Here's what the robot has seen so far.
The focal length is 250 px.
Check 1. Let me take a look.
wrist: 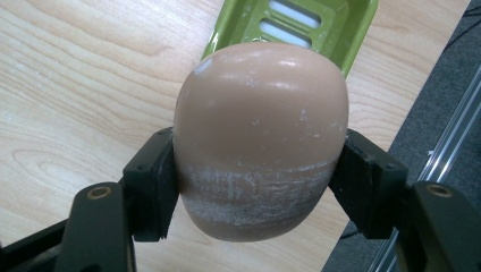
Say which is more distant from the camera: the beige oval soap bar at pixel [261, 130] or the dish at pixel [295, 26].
dish
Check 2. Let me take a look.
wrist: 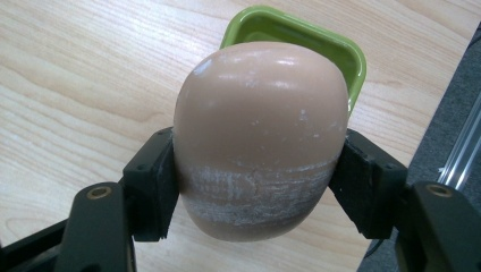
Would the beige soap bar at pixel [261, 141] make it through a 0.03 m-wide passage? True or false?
false
